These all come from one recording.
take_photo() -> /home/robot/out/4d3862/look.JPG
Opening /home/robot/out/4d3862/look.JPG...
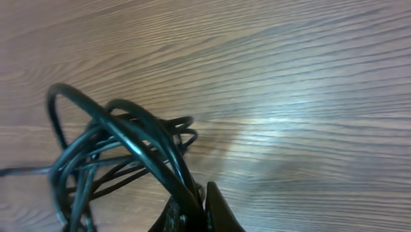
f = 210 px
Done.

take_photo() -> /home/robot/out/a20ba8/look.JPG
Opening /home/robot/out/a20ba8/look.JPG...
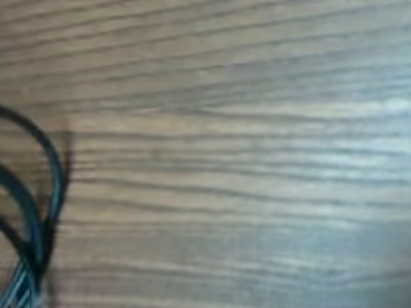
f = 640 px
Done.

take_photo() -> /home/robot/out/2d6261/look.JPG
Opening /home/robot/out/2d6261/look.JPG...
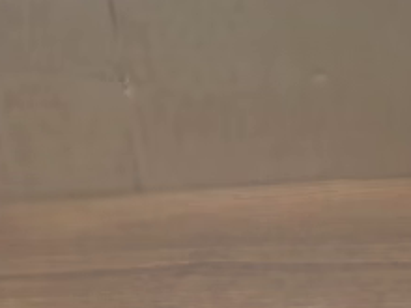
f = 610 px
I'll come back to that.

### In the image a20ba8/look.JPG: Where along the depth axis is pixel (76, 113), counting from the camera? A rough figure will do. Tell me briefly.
33 cm, roughly.

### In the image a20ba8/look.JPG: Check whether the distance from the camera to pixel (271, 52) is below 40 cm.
Yes.

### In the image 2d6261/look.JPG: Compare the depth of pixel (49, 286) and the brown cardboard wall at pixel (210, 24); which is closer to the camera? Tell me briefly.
Pixel (49, 286), it seems.

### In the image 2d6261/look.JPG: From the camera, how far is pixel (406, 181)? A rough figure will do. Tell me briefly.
Roughly 60 cm from the viewpoint.

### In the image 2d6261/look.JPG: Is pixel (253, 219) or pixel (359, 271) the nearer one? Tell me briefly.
Should be pixel (359, 271).

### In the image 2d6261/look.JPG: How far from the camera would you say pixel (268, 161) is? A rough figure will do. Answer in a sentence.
The depth is 63 cm.

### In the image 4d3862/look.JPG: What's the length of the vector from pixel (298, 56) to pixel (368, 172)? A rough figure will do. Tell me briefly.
Looks like 15 cm.

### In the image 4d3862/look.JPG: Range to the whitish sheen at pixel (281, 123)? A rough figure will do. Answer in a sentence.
I'd estimate 26 cm.

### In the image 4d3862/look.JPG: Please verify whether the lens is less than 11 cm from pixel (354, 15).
No.

